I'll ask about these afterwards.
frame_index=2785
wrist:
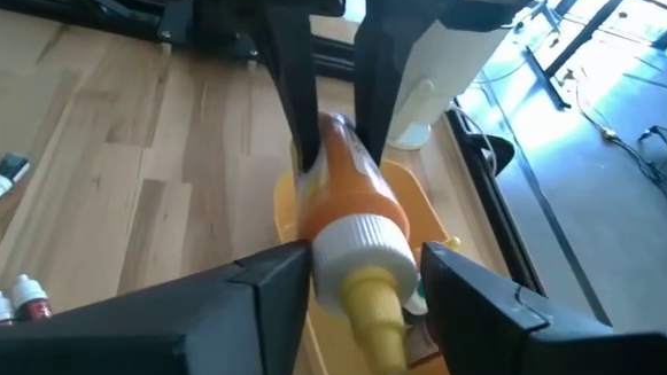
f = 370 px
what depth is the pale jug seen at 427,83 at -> 0.41 m
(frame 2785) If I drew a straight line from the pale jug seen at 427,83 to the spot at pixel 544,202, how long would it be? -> 1.88 m
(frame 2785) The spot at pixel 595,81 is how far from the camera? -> 3.11 m
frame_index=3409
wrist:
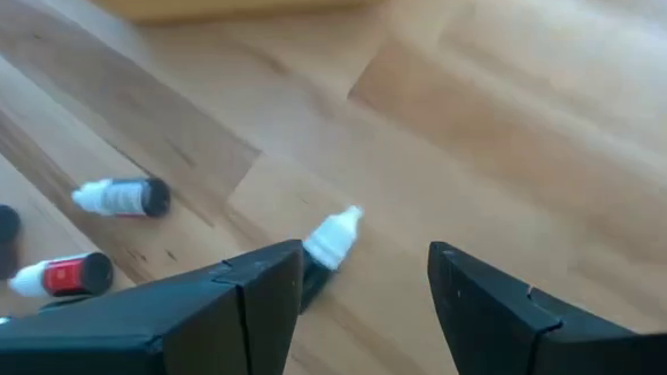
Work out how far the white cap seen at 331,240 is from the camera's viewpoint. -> 0.16 m
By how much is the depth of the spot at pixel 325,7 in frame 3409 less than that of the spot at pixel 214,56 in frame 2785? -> 0.31 m
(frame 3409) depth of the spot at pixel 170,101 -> 0.20 m
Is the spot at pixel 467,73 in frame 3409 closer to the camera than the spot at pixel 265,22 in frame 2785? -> no
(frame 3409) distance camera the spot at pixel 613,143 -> 0.15 m
